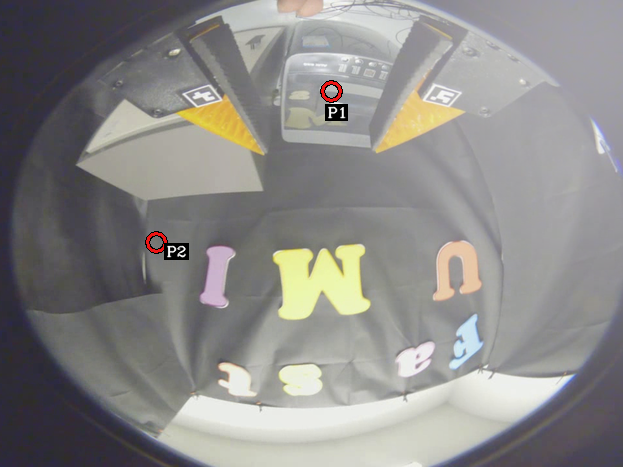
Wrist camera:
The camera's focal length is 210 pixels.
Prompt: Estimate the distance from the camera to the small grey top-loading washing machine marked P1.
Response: About 38.7 centimetres

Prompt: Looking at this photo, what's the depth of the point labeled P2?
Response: About 71.8 centimetres

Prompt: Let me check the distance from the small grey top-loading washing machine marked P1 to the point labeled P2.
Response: About 90.2 centimetres

